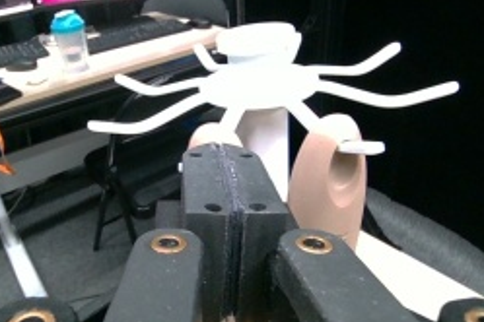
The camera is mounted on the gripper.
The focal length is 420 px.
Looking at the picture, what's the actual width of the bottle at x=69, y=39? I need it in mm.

around 84 millimetres

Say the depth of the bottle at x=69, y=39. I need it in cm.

around 116 centimetres

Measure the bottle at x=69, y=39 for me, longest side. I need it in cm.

around 16 centimetres

